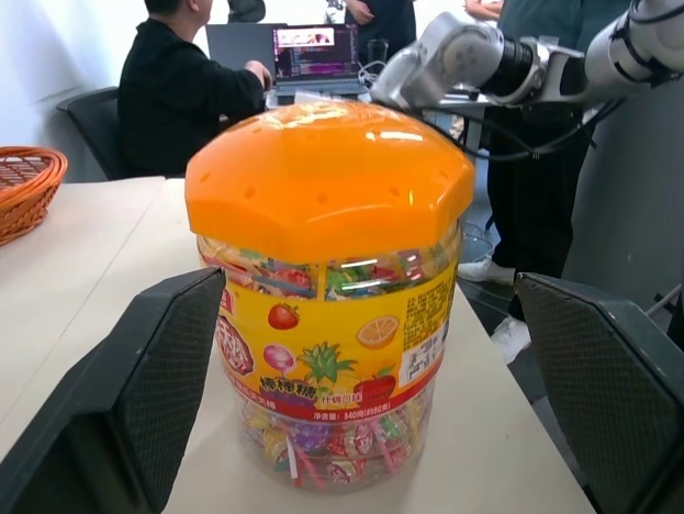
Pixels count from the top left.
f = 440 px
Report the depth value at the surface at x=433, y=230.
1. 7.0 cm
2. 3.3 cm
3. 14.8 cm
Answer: 3
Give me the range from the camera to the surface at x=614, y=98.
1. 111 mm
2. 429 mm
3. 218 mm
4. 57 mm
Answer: 2
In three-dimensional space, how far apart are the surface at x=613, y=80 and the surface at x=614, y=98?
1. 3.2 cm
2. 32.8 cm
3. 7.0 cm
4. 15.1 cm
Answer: 1
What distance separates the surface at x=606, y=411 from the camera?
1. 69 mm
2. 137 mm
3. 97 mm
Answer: 1
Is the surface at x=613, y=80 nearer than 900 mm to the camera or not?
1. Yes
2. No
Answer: 1
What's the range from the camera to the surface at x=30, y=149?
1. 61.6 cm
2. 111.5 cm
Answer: 1
